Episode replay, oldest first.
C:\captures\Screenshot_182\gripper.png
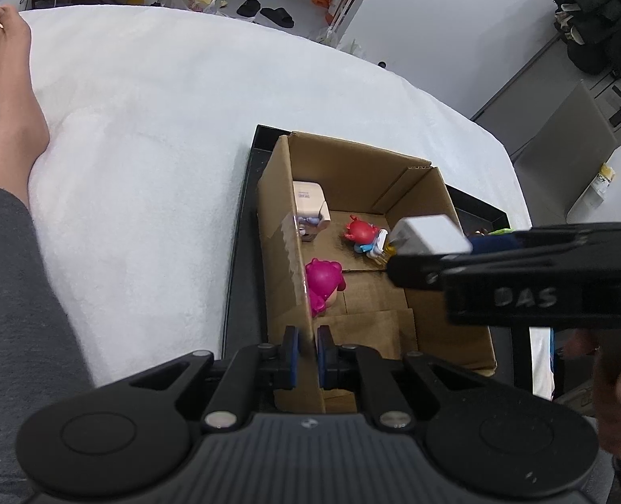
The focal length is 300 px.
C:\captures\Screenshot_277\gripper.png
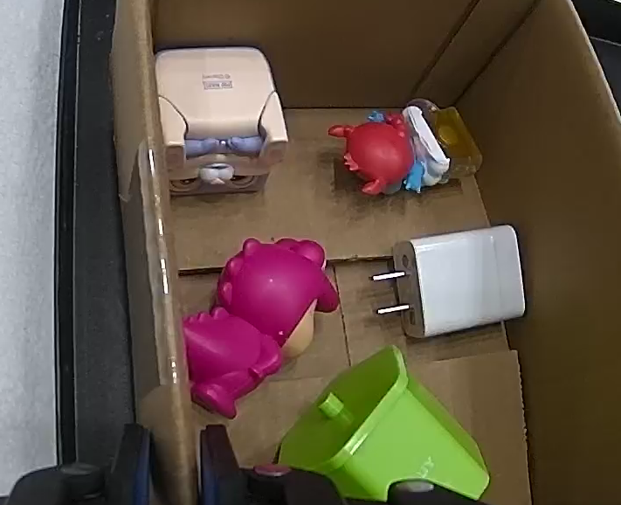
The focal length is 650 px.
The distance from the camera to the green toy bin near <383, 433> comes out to 7.2 inches.
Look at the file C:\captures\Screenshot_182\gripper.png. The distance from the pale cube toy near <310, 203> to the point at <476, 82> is 66.0 inches.
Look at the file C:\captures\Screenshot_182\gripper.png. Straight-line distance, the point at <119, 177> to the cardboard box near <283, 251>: 8.4 inches.
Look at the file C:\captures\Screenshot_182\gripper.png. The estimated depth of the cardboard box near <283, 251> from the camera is 7.5 inches.
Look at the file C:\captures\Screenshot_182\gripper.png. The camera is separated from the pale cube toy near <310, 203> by 9.9 inches.
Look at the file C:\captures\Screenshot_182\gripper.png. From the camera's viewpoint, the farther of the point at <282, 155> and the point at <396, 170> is the point at <396, 170>.
